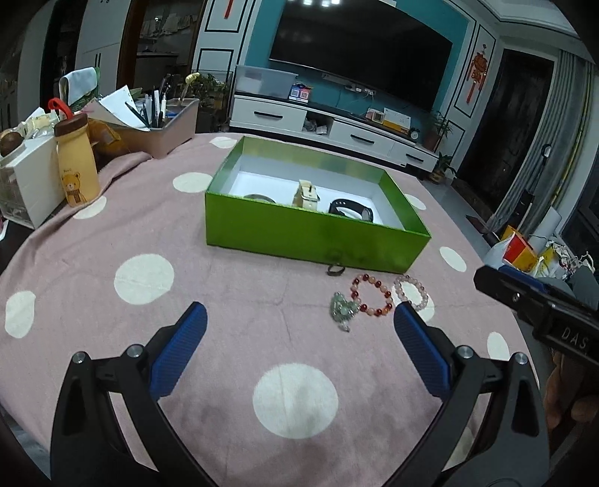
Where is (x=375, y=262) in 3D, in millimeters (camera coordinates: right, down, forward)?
(98, 31, 286)

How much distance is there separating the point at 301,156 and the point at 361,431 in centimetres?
40.6

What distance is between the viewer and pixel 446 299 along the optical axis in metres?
0.289

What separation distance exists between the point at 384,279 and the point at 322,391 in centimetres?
17.5

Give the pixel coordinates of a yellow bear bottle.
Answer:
[76,165]

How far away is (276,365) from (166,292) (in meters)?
0.128

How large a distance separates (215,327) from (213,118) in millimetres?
1802

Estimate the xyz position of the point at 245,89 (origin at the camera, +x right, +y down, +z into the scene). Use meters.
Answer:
(-0.428, -1.169, 1.507)

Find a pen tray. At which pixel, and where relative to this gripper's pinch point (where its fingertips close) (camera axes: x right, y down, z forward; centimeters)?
(161, 127), offset (-28.8, -26.5, 24.6)

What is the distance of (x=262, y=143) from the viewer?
1.234 ft

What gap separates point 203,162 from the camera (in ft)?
1.345

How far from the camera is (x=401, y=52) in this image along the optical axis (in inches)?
57.47

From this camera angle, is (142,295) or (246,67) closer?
(142,295)

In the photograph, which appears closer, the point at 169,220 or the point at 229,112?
the point at 169,220

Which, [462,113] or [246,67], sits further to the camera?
[462,113]

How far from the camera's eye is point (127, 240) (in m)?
0.226

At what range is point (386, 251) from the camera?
0.275 m

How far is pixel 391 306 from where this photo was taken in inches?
9.91

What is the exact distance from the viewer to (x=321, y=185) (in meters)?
0.434
